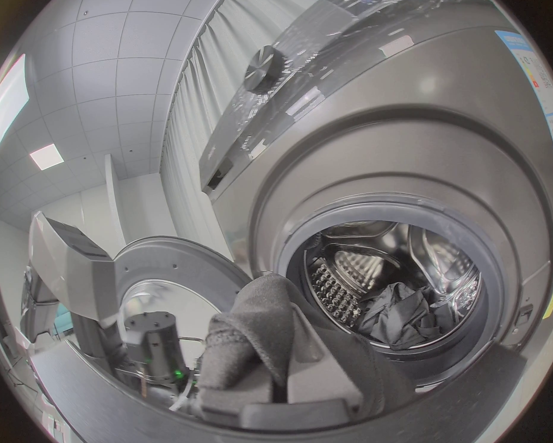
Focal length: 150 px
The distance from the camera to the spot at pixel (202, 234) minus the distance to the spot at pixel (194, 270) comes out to 69.7 in.
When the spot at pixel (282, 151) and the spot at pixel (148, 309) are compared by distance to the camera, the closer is the spot at pixel (282, 151).
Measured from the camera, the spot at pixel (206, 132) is 51.0 in away.
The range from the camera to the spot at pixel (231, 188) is 10.6 in.
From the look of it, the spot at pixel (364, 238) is 16.2 in from the camera.
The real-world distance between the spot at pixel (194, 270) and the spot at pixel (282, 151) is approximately 10.1 in.
